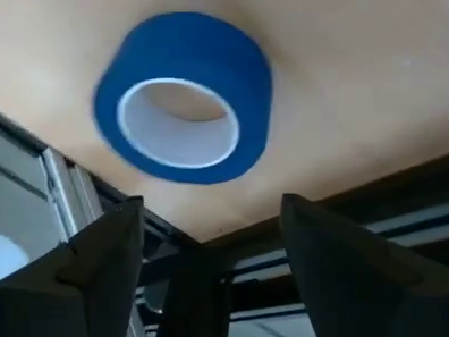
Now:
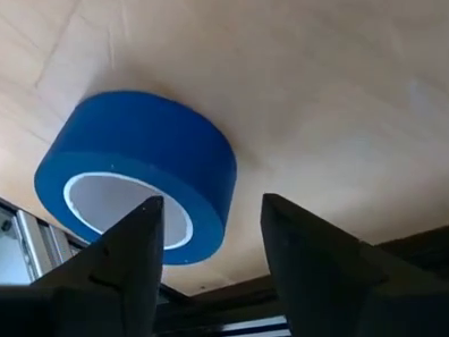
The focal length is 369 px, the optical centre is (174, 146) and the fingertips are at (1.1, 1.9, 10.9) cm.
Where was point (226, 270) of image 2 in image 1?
[245, 210]
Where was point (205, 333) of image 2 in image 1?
[219, 273]
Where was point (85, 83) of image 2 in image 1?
out of view
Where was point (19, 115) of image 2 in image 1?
[81, 35]
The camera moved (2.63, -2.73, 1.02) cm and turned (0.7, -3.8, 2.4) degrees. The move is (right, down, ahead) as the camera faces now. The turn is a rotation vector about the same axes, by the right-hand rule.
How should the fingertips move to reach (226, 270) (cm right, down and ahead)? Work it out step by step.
Same point in image 1: (245, 210)
Lens distortion: small
With the camera's turn undone = (245, 210) rotated by (-0.7, 3.8, -2.4) degrees = (274, 212)
Parallax in y = 212 - 270 = -58 px
Pixels from centre = 212 - 146 = 66 px
Depth = (focal length * move down - pixels from centre * move ahead) / parallax = (369 * (-2.73) - 66 * 1.02) / (-58) = (-1007.37 - 67.32) / (-58) = -1074.69 / (-58) = 18.5 cm
Right of the camera = (x - centre x) * depth / focal length = (226 - 174) * 18.5 / 369 = 2.6 cm
Down from the camera = (y - centre y) * depth / focal length = (270 - 146) * 18.5 / 369 = 6.2 cm
Offset = (right, down, depth) - fingertips = (2.6, 6.2, 18.5) - (1.1, 1.9, 10.9) = (1.5, 4.3, 7.6) cm
Between the fingers? no
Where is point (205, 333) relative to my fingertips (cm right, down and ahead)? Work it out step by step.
Same point in image 1: (219, 273)
Lens distortion: small
With the camera's turn undone = (219, 273) rotated by (-0.7, 3.8, -2.4) degrees = (250, 277)
Parallax in y = 277 - 333 = -56 px
Pixels from centre = 277 - 146 = 131 px
Depth = (focal length * move down - pixels from centre * move ahead) / parallax = (369 * (-2.73) - 131 * 1.02) / (-56) = (-1007.37 - 133.62) / (-56) = -1140.99 / (-56) = 20.4 cm
Right of the camera = (x - centre x) * depth / focal length = (205 - 174) * 20.4 / 369 = 1.7 cm
Down from the camera = (y - centre y) * depth / focal length = (333 - 146) * 20.4 / 369 = 10.3 cm
Offset = (right, down, depth) - fingertips = (1.7, 10.3, 20.4) - (1.1, 1.9, 10.9) = (0.6, 8.4, 9.5) cm
Between the fingers? no
